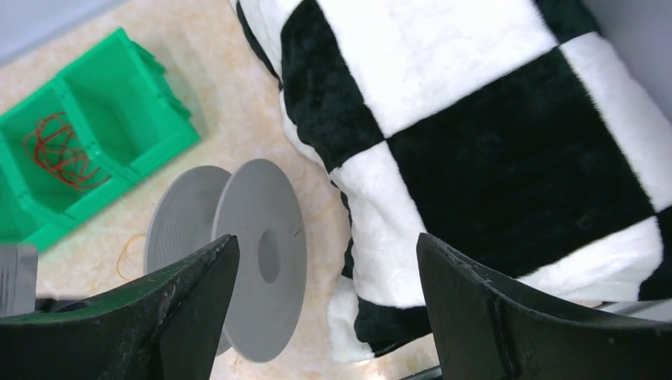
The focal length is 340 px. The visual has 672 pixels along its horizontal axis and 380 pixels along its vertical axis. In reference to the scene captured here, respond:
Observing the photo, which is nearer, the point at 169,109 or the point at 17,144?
the point at 169,109

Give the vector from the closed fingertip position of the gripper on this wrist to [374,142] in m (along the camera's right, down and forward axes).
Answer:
(0.038, -0.064, 0.154)

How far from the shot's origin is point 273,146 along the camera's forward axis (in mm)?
506

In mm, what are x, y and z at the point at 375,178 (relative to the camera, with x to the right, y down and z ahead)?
(35, -12, 305)

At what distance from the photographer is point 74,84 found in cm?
49.1

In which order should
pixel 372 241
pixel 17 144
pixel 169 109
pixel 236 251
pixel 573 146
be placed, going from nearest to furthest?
pixel 236 251
pixel 573 146
pixel 372 241
pixel 169 109
pixel 17 144

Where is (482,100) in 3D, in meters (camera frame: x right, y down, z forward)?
(0.116, -0.073, 0.271)

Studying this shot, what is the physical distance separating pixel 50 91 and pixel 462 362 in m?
0.62

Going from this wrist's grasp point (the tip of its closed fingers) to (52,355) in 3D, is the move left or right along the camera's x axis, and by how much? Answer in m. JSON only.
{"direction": "left", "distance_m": 0.039}

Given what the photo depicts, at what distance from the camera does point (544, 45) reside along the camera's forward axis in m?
0.27

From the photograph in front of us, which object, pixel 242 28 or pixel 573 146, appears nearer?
pixel 573 146

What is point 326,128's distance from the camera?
333 millimetres

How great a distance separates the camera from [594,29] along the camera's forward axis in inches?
11.49

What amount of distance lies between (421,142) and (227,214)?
0.563ft

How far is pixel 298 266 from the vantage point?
0.40 m

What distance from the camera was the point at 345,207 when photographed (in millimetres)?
481

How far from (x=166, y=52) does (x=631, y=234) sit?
63.5 cm

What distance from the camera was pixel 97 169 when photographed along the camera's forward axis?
21.13 inches

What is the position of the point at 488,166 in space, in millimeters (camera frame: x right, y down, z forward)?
(121, -21, 272)

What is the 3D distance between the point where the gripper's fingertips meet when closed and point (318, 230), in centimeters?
33.7

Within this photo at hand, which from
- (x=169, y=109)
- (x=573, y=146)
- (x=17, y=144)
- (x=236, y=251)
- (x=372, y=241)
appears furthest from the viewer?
(x=17, y=144)

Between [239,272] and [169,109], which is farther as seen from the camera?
[169,109]

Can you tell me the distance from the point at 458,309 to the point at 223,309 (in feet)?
0.27

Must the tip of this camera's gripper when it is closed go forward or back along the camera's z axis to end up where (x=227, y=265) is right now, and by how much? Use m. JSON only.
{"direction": "back", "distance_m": 0.019}

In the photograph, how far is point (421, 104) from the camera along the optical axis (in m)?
0.28

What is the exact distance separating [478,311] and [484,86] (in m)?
0.23

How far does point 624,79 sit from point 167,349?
37.1 centimetres
